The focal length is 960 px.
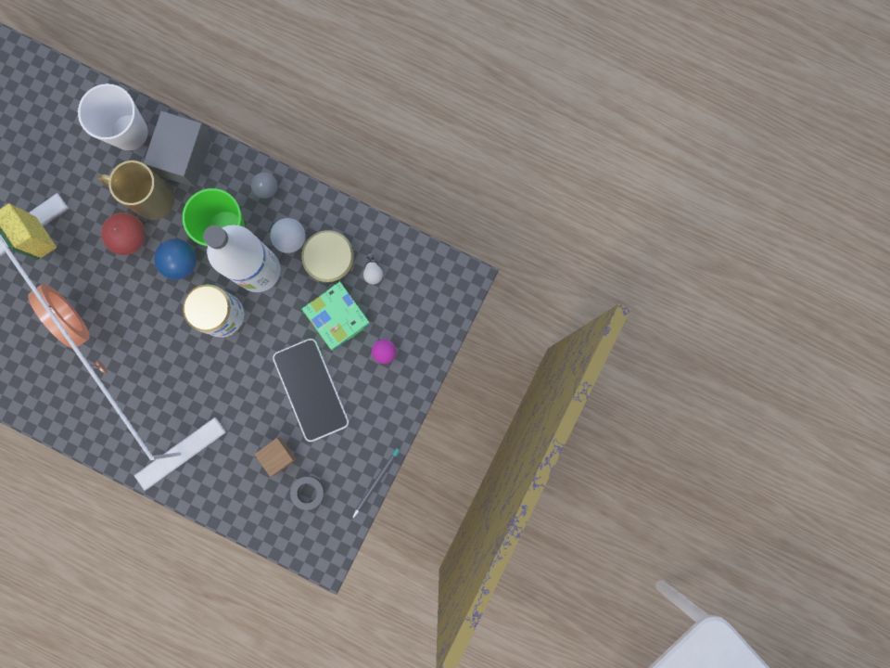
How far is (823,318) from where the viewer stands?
96.41 inches

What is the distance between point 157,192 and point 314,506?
557 millimetres

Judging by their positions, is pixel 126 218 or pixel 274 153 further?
pixel 274 153

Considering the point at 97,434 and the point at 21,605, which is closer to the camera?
the point at 97,434

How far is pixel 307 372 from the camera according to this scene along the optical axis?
62.09 inches

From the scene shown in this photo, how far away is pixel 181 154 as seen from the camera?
5.046ft

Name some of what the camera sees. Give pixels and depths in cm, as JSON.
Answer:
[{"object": "box", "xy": [178, 148], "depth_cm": 153.9}, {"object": "ball", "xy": [264, 185], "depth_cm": 156.8}]

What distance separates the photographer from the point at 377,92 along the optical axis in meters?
2.50

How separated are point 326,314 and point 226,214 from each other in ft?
0.80

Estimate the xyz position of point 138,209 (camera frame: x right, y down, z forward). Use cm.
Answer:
(-48.5, -19.7, 152.2)

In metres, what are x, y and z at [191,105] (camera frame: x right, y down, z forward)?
(-0.658, -0.593, 2.493)

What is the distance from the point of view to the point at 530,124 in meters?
2.49

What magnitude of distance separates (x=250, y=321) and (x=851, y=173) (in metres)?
1.68

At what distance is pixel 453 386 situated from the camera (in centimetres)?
243.4

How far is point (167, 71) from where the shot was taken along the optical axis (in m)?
2.50

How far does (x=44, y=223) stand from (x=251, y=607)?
1186 mm

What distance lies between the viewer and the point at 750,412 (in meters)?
2.43

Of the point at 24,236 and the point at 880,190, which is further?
the point at 880,190
